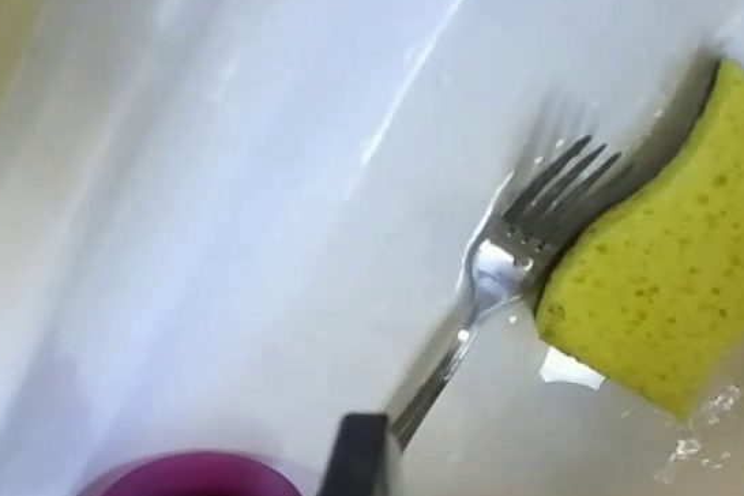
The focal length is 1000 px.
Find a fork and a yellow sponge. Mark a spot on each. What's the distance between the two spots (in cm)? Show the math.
Fork: pixel (533, 228), depth ≈ 36.1 cm
Yellow sponge: pixel (696, 258), depth ≈ 35.5 cm
Difference across the image ≈ 5.9 cm
Depth difference = 36.1 - 35.5 = 0.6 cm
Total distance = sqrt(difference across the image^2 + depth difference^2) = sqrt(5.9^2 + 0.6^2) = 5.9 cm
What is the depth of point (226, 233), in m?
0.353
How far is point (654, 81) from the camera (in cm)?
34.5
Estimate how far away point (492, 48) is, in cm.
33.4
